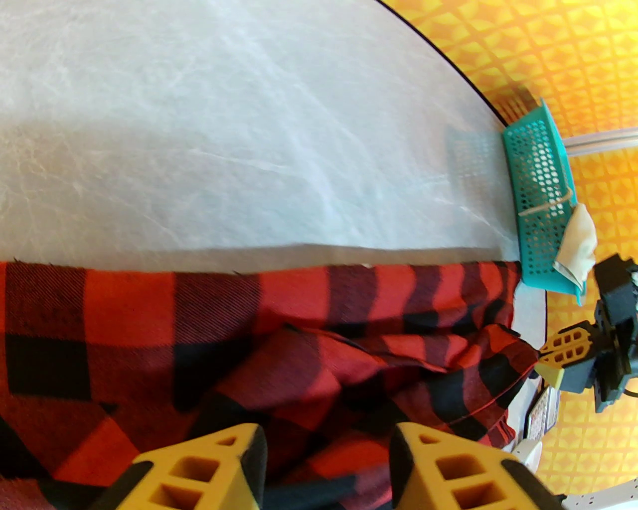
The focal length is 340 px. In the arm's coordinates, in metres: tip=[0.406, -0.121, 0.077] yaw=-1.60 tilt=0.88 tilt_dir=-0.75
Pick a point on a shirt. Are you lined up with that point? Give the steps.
Shirt: pixel (249, 339)
Where the gripper would land, going straight down: (235, 392)
Offset right in the image ≈ 0.014 m
Offset up in the image ≈ 0.019 m
Image right, in the arm's axes = (cos(yaw), sin(yaw)) = (cos(-1.60), sin(-1.60)) = (-0.029, -1.000)
Image up, in the arm's axes = (-sin(yaw), cos(yaw)) = (1.000, -0.029)
Move = offset right × image right + offset up × image up = 0.014 × (-0.029, -1.000) + 0.019 × (1.000, -0.029) = (0.019, -0.015) m
New position = tip + move = (0.406, -0.121) + (0.019, -0.015) = (0.425, -0.136) m
Distance to move = √(0.019² + (-0.015)²) = 0.024 m
Lined up (within 0.02 m)? 0.024 ≥ 0.02, so no
